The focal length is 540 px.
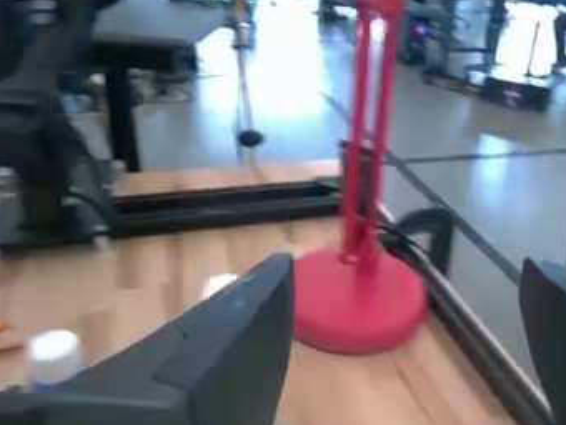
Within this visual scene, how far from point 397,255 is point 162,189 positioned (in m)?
0.328

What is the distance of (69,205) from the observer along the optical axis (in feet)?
2.089

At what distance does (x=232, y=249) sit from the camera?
631 millimetres

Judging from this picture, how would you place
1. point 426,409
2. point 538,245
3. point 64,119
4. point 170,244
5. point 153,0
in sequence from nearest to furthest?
point 426,409 < point 64,119 < point 170,244 < point 153,0 < point 538,245

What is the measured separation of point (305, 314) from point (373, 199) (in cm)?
11.9

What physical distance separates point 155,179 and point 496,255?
182.6cm

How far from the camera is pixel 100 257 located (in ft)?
2.021

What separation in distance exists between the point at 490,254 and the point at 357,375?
1942mm

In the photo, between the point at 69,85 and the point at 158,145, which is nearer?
the point at 69,85

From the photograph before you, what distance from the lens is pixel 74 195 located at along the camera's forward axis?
63.4cm

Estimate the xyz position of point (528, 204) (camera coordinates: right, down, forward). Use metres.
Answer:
(1.277, -0.043, 2.660)

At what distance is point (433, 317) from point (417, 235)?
5.12 inches

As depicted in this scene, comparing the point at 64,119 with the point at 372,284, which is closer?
the point at 372,284

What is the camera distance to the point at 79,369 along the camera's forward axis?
355 millimetres

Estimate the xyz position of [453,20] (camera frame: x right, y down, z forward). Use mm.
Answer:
(1542, -1733, 4713)

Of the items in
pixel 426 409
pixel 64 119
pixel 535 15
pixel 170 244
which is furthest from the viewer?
pixel 535 15

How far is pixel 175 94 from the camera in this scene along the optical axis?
13.216 ft

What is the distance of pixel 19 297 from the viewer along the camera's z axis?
553mm

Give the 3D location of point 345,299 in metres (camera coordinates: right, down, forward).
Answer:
(0.059, 0.081, 0.502)

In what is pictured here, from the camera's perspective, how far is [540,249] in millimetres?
2270

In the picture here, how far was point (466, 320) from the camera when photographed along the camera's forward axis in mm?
485

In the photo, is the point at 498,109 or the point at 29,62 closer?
the point at 29,62

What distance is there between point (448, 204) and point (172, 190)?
2.154 meters
